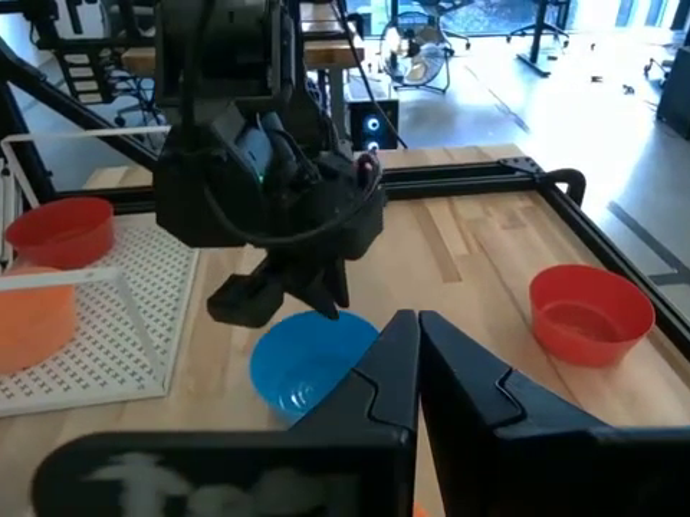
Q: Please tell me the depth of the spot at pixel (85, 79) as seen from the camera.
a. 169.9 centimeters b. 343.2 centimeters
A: a
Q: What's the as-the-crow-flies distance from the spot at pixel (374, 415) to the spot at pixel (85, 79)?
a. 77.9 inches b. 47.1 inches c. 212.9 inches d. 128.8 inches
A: a
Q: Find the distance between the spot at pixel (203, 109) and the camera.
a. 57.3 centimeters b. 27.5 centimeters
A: b
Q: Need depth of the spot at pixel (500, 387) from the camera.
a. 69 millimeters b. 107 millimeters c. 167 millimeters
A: a
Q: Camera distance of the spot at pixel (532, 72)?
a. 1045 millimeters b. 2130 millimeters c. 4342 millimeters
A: c
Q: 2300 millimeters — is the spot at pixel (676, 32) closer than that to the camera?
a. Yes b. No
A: b
